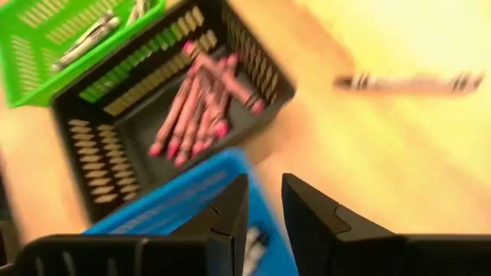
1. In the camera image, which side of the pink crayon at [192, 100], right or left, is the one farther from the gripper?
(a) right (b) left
b
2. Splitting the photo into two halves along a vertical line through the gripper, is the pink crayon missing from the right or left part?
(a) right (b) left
a
